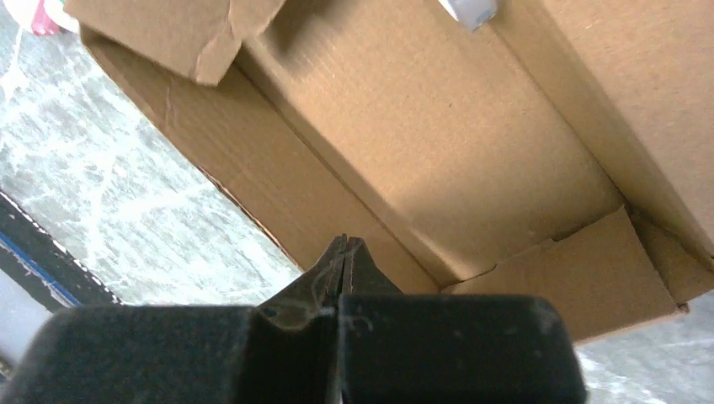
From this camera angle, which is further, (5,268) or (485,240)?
(5,268)

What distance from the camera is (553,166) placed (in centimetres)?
13.7

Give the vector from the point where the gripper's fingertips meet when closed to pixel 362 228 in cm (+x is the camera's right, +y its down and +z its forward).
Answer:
(0.5, -0.5, 2.2)

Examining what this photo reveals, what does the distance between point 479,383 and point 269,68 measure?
155 mm

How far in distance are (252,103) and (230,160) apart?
32 millimetres

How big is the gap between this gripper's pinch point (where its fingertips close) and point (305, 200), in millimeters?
28

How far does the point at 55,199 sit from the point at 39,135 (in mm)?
54

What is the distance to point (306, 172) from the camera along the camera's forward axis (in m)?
0.164

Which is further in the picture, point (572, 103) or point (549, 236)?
point (549, 236)

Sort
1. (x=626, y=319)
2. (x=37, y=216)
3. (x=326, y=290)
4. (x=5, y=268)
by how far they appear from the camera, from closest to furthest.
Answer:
(x=326, y=290) < (x=626, y=319) < (x=37, y=216) < (x=5, y=268)

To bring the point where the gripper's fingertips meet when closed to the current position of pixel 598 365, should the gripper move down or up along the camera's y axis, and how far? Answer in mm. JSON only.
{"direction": "down", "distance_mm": 61}

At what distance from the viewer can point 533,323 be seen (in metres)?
0.032

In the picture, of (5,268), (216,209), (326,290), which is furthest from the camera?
(5,268)

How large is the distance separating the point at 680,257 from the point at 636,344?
7.3 centimetres

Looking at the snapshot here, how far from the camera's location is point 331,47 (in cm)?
14.4

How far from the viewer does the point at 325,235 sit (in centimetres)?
15.6

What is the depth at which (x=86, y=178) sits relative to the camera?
0.244 m

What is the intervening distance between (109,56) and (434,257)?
6.09 inches

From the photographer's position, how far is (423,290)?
17.8cm

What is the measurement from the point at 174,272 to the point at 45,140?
121 mm

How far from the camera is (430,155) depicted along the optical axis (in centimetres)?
15.2

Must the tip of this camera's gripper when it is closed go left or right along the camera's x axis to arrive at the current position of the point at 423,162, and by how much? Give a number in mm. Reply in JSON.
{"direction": "right", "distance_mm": 31}

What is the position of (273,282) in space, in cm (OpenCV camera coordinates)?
(-5.6, 5.1, 22.8)

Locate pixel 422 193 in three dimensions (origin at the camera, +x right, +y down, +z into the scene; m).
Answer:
(0.026, -0.003, 0.162)

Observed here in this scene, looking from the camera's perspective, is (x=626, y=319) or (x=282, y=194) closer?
(x=626, y=319)

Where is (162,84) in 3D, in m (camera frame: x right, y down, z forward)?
(-0.076, -0.043, 0.136)

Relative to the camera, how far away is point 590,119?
10.8cm
